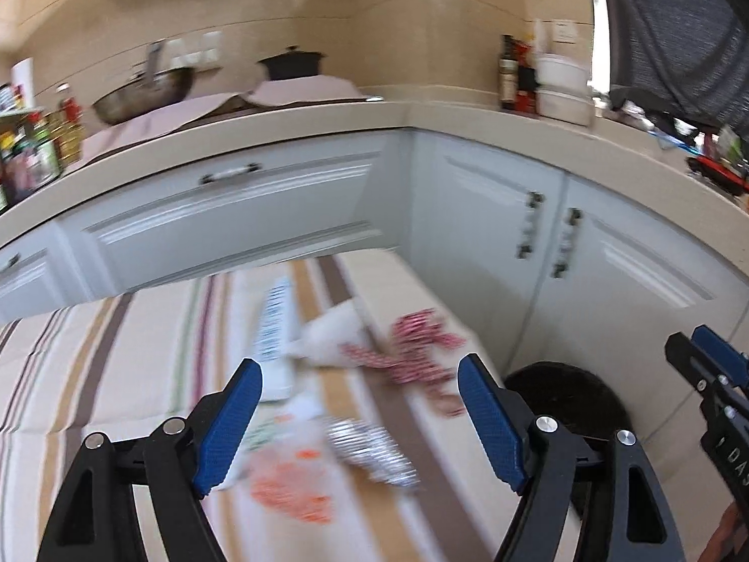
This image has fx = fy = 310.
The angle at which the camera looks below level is 34 degrees.
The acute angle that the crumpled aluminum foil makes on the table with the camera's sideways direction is 34 degrees.
